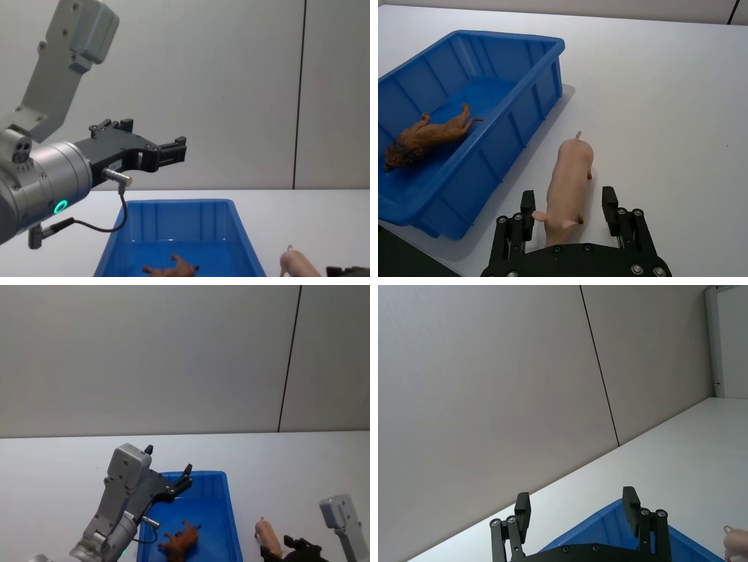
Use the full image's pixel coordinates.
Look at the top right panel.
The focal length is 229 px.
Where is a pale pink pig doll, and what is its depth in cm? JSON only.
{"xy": [568, 173], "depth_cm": 17.4}
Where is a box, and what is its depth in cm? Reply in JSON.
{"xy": [511, 127], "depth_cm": 22.0}
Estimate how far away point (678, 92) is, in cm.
29.2
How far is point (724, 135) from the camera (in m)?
0.240
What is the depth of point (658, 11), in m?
0.423
